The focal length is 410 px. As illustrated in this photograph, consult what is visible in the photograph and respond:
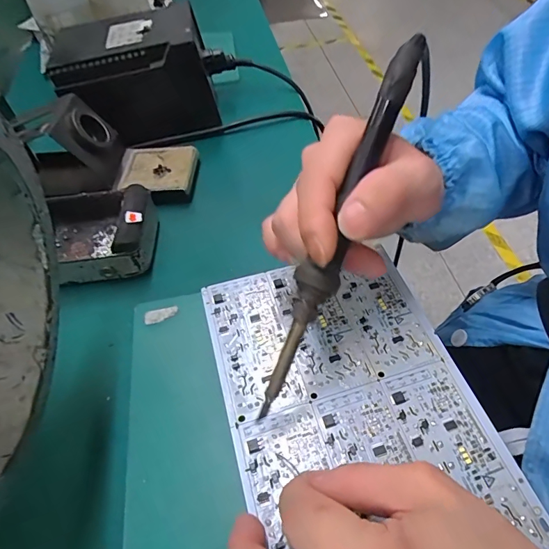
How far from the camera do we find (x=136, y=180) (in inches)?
15.96

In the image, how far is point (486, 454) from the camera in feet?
0.641

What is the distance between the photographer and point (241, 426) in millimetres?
222

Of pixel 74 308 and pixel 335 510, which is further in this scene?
pixel 74 308

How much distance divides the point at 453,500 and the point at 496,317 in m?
0.324

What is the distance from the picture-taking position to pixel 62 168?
456 millimetres

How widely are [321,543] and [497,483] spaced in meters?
0.113

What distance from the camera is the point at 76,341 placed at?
0.984 feet

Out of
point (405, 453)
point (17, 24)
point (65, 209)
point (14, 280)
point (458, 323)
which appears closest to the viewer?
point (405, 453)

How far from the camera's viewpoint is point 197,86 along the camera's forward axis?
44.1cm

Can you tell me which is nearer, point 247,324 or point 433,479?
point 433,479

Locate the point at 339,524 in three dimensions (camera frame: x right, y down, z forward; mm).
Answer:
(22, 85, 131)

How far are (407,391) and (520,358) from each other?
0.700 feet

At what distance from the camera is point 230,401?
23.3cm

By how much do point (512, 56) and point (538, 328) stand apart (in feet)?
0.778

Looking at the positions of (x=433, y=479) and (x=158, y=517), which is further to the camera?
(x=158, y=517)

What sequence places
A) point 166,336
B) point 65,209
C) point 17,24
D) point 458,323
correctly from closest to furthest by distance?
1. point 166,336
2. point 65,209
3. point 458,323
4. point 17,24

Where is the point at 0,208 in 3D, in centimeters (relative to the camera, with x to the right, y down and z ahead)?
(-13.3, -3.1, 22.4)

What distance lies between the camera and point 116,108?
0.441m

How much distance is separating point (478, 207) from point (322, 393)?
0.152 metres

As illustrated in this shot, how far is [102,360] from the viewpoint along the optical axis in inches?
11.55

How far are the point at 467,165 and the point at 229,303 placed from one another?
174 mm

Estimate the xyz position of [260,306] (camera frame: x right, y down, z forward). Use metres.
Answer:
(-0.008, 0.022, 0.276)
